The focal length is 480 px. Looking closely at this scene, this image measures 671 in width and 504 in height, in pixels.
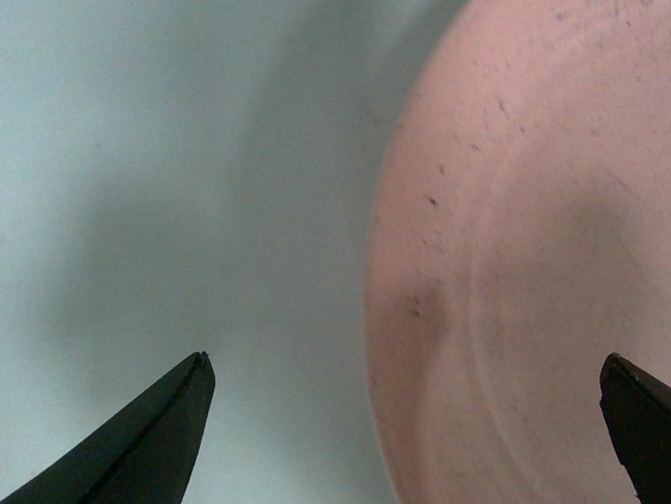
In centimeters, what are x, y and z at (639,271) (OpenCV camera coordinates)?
(9.0, 0.6, 13.6)

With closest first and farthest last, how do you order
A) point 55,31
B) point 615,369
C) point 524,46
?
point 615,369, point 524,46, point 55,31

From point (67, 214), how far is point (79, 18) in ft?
0.20

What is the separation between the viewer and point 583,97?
13.7 centimetres

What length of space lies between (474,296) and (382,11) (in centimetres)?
9.1

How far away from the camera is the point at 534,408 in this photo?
0.443 feet

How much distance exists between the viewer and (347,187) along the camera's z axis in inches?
5.66

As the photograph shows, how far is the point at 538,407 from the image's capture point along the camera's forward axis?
0.14 meters

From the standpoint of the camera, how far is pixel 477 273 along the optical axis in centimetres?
13.7

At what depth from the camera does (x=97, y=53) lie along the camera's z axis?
0.491 ft

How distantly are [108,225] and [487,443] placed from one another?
5.07 inches

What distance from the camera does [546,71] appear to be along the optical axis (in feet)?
0.43

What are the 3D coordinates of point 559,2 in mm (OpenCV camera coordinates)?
(62, -69, 129)

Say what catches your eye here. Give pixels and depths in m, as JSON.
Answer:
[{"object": "pink plate", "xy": [571, 263], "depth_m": 0.137}]

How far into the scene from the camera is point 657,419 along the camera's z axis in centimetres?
8.1

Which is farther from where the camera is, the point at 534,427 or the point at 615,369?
the point at 534,427

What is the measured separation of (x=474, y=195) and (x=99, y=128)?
11.4 centimetres
